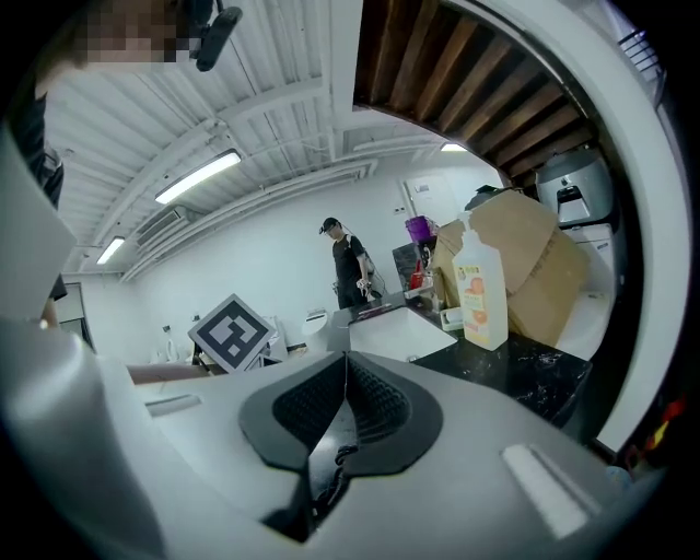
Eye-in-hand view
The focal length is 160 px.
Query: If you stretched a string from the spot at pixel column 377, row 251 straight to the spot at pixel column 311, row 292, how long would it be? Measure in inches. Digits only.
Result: 51.5
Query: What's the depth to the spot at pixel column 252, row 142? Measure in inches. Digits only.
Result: 60.3
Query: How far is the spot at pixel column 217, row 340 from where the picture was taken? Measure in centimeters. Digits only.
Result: 12.7
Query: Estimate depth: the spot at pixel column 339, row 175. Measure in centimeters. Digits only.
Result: 255.1
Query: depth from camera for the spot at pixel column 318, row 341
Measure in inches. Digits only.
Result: 81.0
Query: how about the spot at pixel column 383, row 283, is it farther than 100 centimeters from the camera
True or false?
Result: True.
